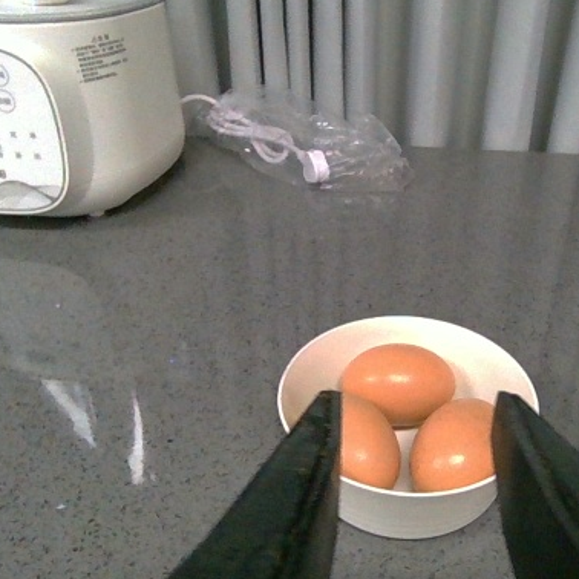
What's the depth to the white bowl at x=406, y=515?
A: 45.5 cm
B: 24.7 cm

B: 24.7 cm

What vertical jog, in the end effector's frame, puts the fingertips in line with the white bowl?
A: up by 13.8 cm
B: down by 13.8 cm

B: down by 13.8 cm

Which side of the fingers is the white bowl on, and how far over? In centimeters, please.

right by 1.2 cm

